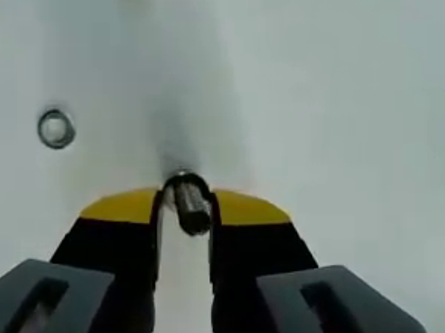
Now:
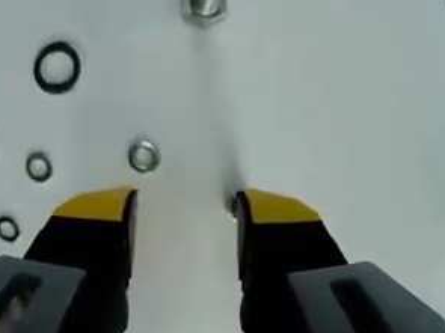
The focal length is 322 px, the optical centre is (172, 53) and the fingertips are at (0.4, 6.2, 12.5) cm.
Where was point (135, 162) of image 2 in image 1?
[45, 136]
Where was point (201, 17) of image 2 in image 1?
out of view
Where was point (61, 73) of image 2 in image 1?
out of view
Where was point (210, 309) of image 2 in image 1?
[187, 308]
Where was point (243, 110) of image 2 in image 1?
[184, 61]
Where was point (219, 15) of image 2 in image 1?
out of view
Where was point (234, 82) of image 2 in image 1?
[169, 25]
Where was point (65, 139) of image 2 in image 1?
out of view
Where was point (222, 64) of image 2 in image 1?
[152, 5]
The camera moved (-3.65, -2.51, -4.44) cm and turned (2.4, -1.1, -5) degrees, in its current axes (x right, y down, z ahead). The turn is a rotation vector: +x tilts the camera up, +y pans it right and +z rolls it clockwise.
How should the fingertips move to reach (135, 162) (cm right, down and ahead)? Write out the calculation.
In image 1: (45, 136)
Lens distortion: noticeable, but triangulation still works here
Corrected for the turn = (45, 136) rotated by (-2.4, 1.1, 5) degrees = (43, 139)
Parallax in x = 43 - 135 = -92 px
Pixels from centre = 43 - 172 = -129 px
Depth = (focal length * move right - pixels from centre * move ahead) / parallax = (322 * (-3.65) - (-129) * (-4.44)) / (-92) = (-1175.3 - 572.76) / (-92) = -1748.06 / (-92) = 19.0 cm
Right of the camera: about -2.3 cm
Down from the camera: about 6.8 cm
From the fingertips = (right, down, depth) - fingertips = (-2.3, 6.8, 19.0) - (0.4, 6.2, 12.5) = (-2.7, 0.6, 6.5) cm
Between the fingers? no
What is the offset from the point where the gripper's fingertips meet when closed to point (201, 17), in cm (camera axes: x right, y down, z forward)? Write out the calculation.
In image 1: out of view, so can't triangulate
Depth: about 20.1 cm
Right of the camera = (x - centre x) * depth / focal length = (201 - 172) * 20.1 / 322 = 1.8 cm
Down from the camera = (y - centre y) * depth / focal length = (17 - 53) * 20.1 / 322 = -2.2 cm
From the fingertips = (right, down, depth) - fingertips = (1.8, -2.2, 20.1) - (0.4, 6.2, 12.5) = (1.4, -8.4, 7.6) cm
Between the fingers? no
